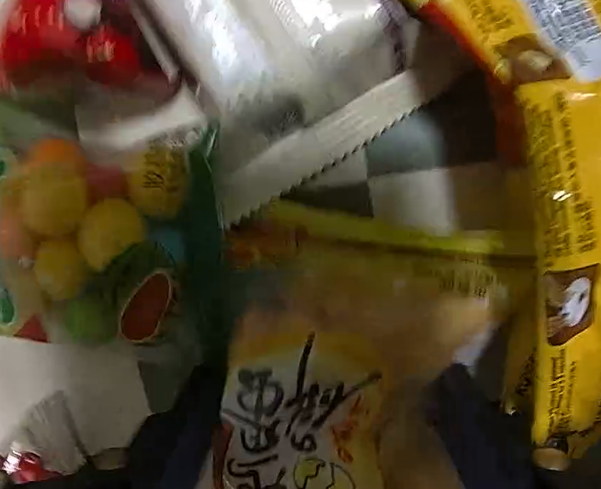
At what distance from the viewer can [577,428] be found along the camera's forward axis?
3.51 inches

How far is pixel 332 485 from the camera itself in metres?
0.088

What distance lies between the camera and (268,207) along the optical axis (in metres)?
0.107

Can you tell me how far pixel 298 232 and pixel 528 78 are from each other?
6.3cm

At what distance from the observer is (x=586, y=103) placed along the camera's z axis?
0.220 ft

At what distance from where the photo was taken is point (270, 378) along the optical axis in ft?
0.312

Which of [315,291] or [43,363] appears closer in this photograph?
[315,291]

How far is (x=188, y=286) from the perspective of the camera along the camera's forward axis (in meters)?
0.109

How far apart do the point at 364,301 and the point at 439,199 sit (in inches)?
1.21

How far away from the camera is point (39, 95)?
0.102m

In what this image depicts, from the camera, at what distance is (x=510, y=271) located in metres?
0.099

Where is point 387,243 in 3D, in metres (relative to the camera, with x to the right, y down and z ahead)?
(0.021, 0.000, 0.103)

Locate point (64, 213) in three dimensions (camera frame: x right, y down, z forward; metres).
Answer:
(-0.057, -0.008, 0.095)

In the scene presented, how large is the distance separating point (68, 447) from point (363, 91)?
14.7 cm

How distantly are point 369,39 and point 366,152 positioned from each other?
27 millimetres

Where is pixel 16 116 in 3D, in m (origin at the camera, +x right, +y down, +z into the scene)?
(-0.084, -0.038, 0.104)

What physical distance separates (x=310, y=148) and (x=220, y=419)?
0.066 metres

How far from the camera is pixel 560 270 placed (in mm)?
75

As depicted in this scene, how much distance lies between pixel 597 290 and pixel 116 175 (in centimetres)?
11.2

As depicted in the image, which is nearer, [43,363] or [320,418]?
[320,418]
